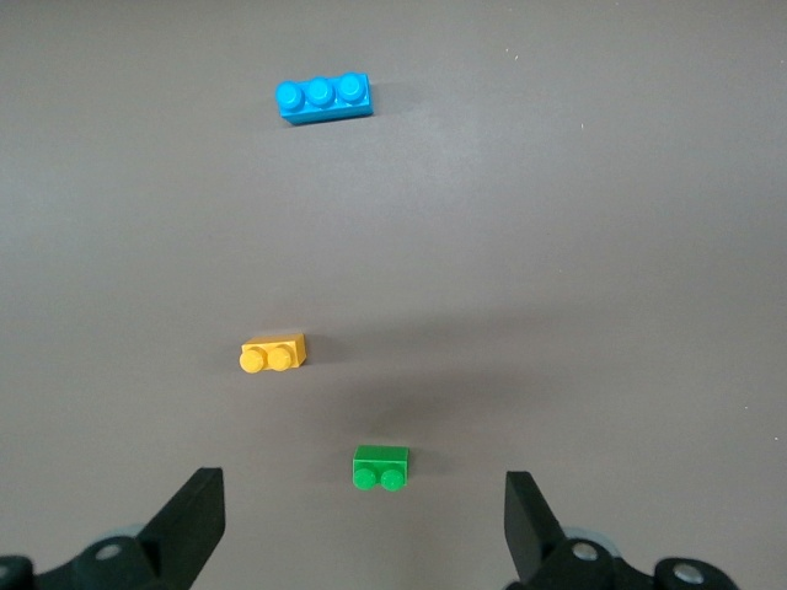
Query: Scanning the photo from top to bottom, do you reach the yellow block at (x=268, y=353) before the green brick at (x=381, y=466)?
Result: Yes.
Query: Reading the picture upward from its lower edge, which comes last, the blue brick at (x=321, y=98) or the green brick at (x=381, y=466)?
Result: The blue brick.
